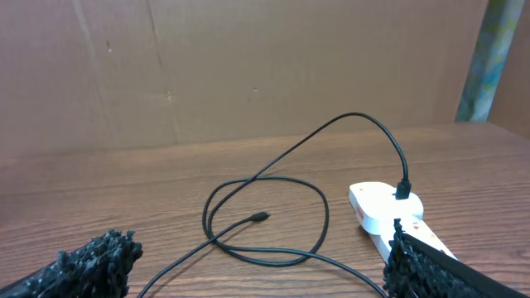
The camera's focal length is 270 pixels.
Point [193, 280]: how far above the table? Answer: Relative to the table, the height of point [193, 280] is 0.0 cm.
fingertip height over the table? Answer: To bring its tips level with the table, the hand must descend 18.2 cm.
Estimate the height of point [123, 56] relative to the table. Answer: Relative to the table, the height of point [123, 56] is 20.4 cm.
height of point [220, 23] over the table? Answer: Relative to the table, the height of point [220, 23] is 25.1 cm.
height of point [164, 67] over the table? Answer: Point [164, 67] is 17.6 cm above the table.
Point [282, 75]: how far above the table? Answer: Measured up from the table, point [282, 75] is at 13.9 cm.
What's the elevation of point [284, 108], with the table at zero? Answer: Point [284, 108] is 6.5 cm above the table.
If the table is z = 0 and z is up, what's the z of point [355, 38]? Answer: Point [355, 38] is 20.4 cm above the table.
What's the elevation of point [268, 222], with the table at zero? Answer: Point [268, 222] is 0.0 cm above the table.
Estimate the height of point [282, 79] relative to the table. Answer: Measured up from the table, point [282, 79] is at 13.0 cm.
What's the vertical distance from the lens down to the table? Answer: The camera is 25.5 cm above the table.
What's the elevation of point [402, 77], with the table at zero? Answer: Measured up from the table, point [402, 77] is at 11.5 cm.
